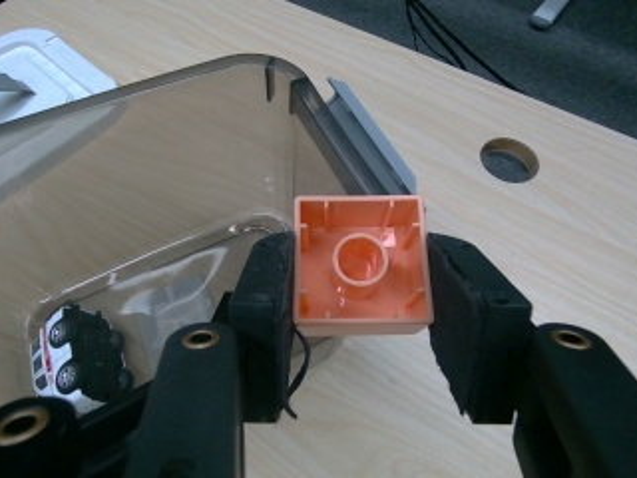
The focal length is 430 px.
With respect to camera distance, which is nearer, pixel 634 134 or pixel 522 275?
pixel 522 275

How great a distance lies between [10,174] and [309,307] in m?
0.214

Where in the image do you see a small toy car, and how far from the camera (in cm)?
(74, 351), 24.2 cm

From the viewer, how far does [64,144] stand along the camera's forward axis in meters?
0.231

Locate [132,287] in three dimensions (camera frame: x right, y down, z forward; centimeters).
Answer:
(-13.2, 3.5, 30.7)

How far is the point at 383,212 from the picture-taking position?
105 millimetres

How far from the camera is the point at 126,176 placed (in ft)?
0.869

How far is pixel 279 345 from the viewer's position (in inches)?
2.90

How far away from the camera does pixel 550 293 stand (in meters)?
0.306

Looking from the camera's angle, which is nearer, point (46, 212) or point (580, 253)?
point (46, 212)

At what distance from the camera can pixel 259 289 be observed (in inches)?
2.99

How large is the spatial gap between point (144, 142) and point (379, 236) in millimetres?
192

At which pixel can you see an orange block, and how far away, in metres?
(361, 263), 0.102 metres

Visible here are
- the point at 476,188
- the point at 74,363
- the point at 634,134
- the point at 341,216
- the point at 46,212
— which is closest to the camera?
the point at 341,216

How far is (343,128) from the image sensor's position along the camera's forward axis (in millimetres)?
217

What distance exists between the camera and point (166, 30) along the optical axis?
455mm

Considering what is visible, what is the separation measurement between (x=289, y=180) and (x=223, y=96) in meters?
0.072

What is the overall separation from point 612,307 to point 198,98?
0.308 meters

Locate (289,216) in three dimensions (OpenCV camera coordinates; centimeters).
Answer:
(-2.2, -1.7, 33.1)
